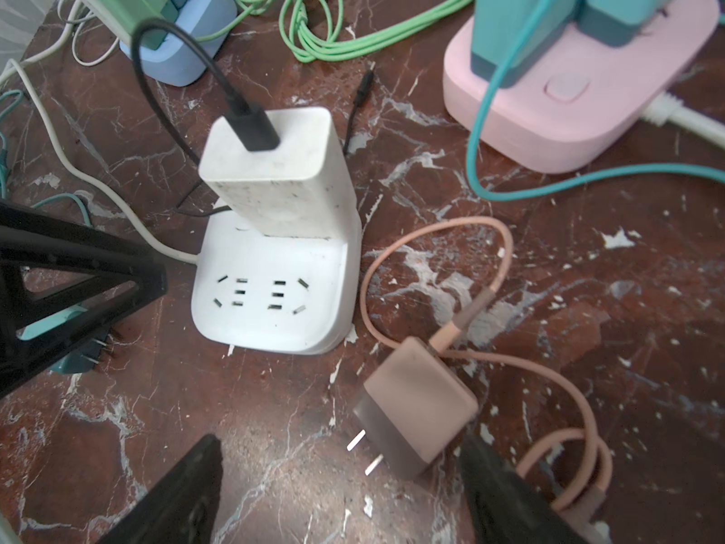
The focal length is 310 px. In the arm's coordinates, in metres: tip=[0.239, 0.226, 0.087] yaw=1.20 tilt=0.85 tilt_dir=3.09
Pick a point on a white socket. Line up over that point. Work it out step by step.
White socket: pixel (275, 301)
Where the gripper would land: (371, 427)
Error right in the picture ≈ -0.049 m
Error up in the picture ≈ 0.058 m
Picture right, in the arm's axes = (cos(yaw), sin(yaw)) = (cos(1.20), sin(1.20)) = (0.362, 0.932)
Picture up, in the arm's axes = (-sin(yaw), cos(yaw)) = (-0.932, 0.362)
Move = error right × picture right + error up × picture up = -0.049 × (0.362, 0.932) + 0.058 × (-0.932, 0.362) = (-0.072, -0.025) m
Target = tip + move = (0.239, 0.226) + (-0.072, -0.025) = (0.167, 0.201) m
Distance to move = √((-0.072)² + (-0.025)²) = 0.076 m
Lined up to begin with (within 0.02 m)? 0.076 ≥ 0.02, so no
